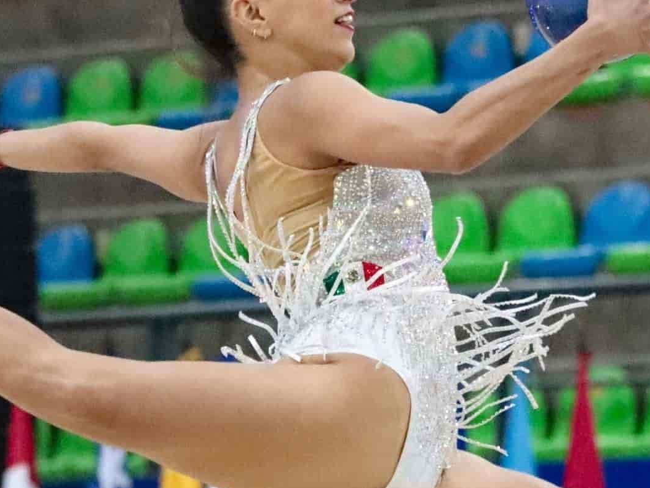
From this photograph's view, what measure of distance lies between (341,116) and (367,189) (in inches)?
20.1

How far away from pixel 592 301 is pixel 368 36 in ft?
10.3

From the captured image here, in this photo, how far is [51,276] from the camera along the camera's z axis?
1669cm

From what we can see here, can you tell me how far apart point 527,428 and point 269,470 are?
557cm

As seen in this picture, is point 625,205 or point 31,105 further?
point 31,105

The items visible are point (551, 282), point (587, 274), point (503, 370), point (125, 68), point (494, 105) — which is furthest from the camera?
point (125, 68)

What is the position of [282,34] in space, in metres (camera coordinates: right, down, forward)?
(-0.07, -0.36, 6.70)

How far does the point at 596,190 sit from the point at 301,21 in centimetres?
867

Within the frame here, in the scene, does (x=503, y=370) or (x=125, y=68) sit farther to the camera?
(x=125, y=68)

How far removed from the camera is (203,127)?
7.26 metres

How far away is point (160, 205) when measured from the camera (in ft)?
55.8

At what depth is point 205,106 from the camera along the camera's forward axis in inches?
637

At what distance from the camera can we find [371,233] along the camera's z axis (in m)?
6.61

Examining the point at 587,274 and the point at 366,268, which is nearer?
the point at 366,268

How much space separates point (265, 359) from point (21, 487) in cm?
546

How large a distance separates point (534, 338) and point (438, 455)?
1.49 feet

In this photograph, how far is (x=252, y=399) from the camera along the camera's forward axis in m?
5.92

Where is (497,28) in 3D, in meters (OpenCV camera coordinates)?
(0.71, -0.88, 15.83)

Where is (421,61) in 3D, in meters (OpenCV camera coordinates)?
(0.40, -0.76, 16.06)

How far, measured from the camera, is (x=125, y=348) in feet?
51.5

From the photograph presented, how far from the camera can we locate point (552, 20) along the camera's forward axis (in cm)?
638

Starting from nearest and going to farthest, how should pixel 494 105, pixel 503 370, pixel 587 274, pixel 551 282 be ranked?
pixel 494 105
pixel 503 370
pixel 551 282
pixel 587 274

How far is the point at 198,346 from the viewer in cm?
1531
